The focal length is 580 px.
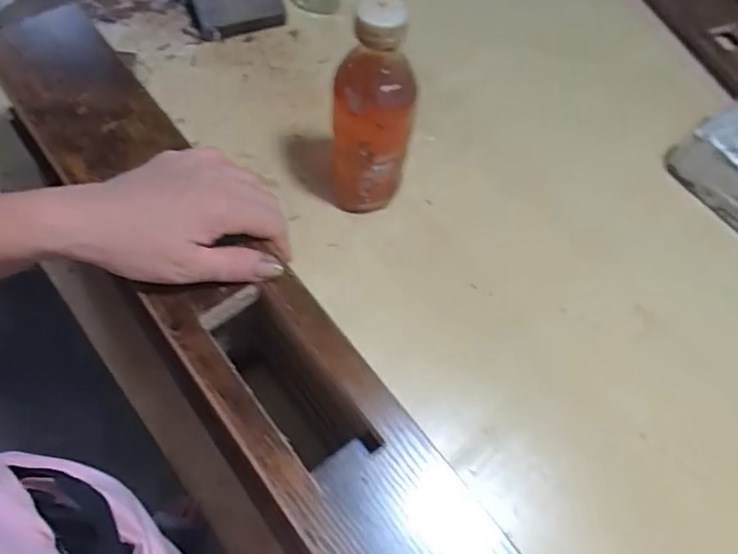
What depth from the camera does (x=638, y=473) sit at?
476mm

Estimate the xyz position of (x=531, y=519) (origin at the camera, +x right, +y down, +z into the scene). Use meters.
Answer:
(0.125, 0.186, 0.448)

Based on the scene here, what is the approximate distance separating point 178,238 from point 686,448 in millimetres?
445

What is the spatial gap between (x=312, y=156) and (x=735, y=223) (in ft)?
1.458

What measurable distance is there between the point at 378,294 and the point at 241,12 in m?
0.408

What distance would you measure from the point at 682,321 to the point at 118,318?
52.5 cm

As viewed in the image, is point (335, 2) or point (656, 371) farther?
point (335, 2)

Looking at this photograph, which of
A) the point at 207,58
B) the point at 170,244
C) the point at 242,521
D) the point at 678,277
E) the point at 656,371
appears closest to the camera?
the point at 170,244

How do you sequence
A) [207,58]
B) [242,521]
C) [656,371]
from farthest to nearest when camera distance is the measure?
1. [207,58]
2. [656,371]
3. [242,521]

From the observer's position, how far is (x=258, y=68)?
0.649 metres

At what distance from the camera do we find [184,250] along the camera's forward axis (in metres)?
0.336

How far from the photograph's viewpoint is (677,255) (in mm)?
595

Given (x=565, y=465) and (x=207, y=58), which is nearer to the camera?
(x=565, y=465)

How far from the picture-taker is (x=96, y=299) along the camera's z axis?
0.506 m

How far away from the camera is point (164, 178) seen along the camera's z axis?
0.356 metres

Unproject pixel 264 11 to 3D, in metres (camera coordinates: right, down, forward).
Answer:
(-0.128, -0.324, 0.697)

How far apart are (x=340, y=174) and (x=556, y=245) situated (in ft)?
0.739

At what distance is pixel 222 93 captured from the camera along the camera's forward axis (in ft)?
2.099

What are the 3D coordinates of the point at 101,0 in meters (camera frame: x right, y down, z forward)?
(-0.318, -0.329, 0.678)

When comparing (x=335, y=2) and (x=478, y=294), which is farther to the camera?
(x=335, y=2)

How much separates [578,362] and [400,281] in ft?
0.570

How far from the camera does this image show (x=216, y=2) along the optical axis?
27.23 inches

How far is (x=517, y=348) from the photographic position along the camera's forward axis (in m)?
0.516
